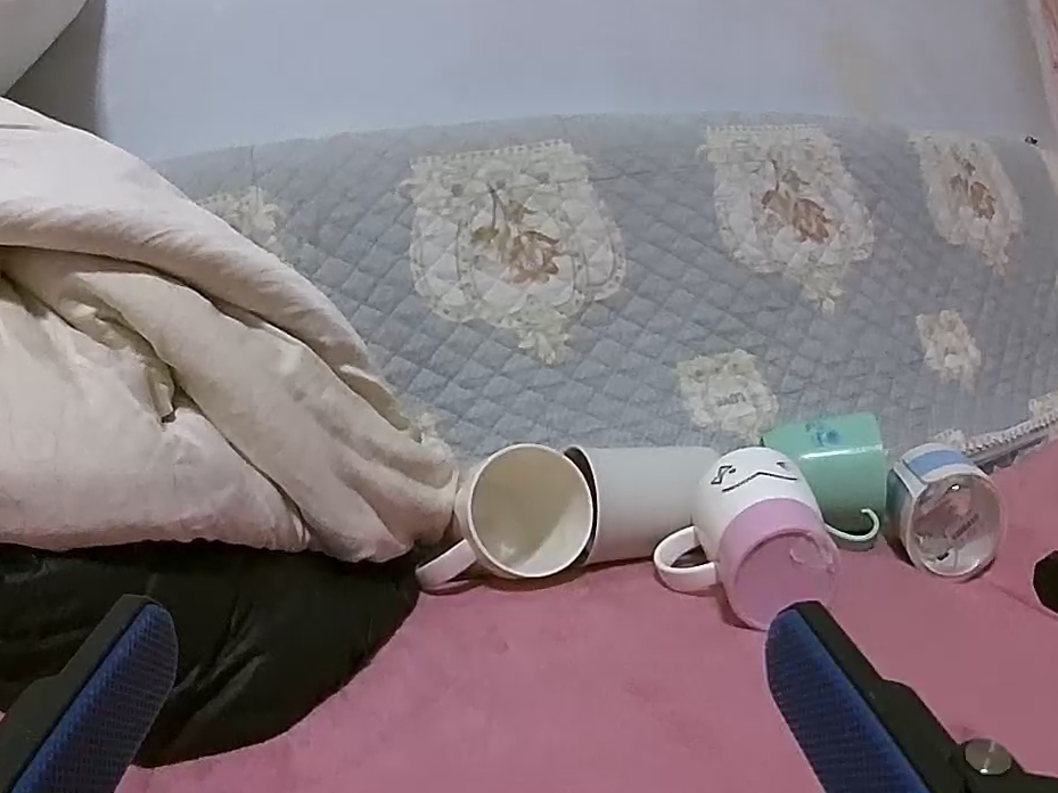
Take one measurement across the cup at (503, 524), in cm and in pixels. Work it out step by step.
Actual span ≈ 7.7 cm
Opposite edges: (497, 452), (509, 578)
Span in the image = √((509 - 497)² + (578 - 452)²) = 127 px
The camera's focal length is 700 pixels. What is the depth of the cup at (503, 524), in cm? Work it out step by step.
Distance = focal length · actual span / span in the image = 700 · 7.7 / 127 = 42.4 cm
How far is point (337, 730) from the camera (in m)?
0.276
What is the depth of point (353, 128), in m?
0.664
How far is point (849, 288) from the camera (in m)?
0.618
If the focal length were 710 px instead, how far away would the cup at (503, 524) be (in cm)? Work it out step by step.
Distance = focal length · actual span / span in the image = 710 · 7.7 / 127 = 43.0 cm
